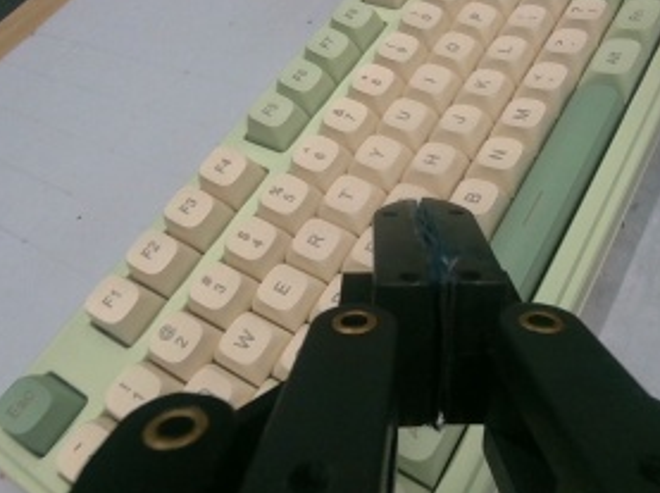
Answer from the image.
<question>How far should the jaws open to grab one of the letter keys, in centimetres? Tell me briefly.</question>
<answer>roughly 1.7 cm</answer>
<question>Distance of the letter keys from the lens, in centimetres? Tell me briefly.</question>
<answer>17.4 cm, roughly.</answer>
